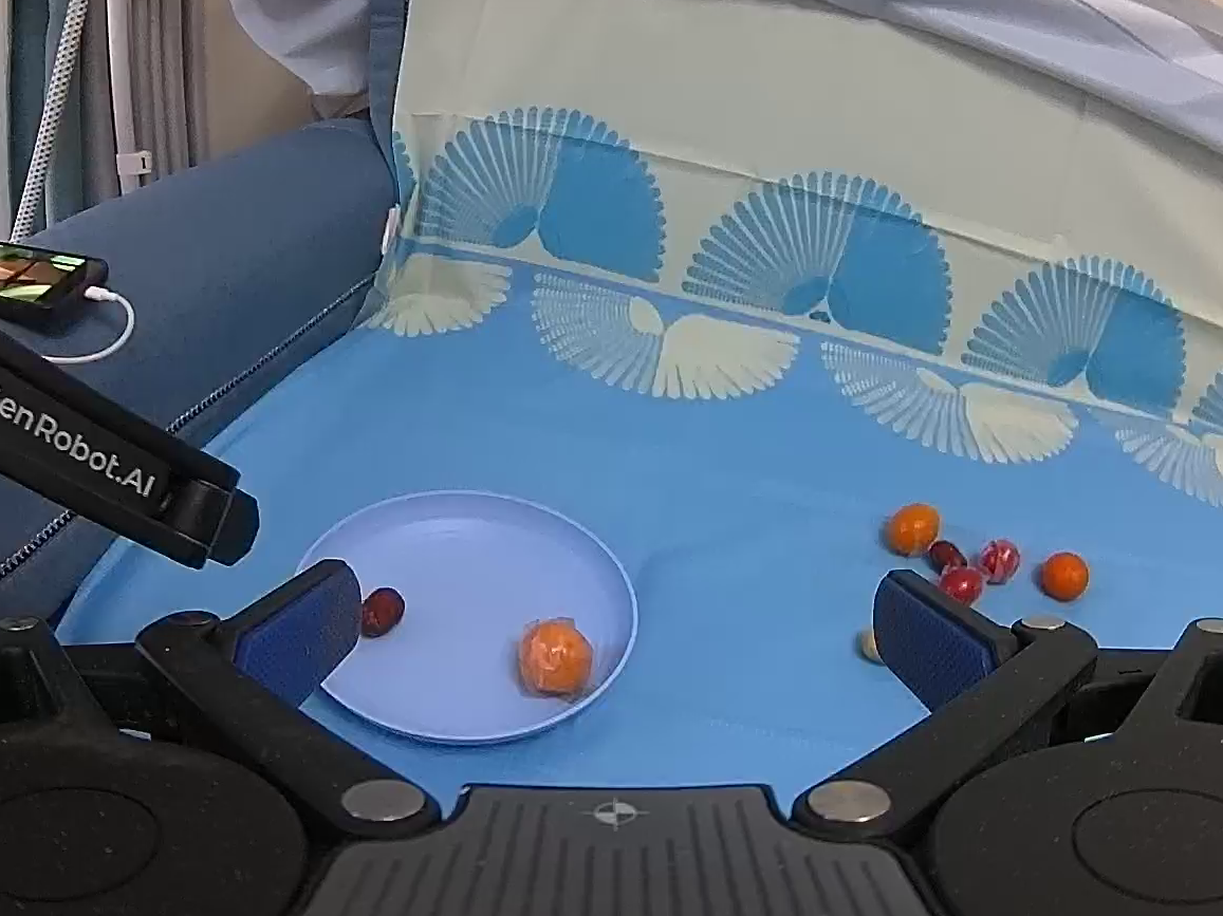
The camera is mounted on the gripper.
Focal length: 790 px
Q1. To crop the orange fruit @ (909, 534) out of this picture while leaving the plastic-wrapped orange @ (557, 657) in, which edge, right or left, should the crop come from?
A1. right

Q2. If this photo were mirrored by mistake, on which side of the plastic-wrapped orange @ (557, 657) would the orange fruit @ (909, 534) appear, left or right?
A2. left

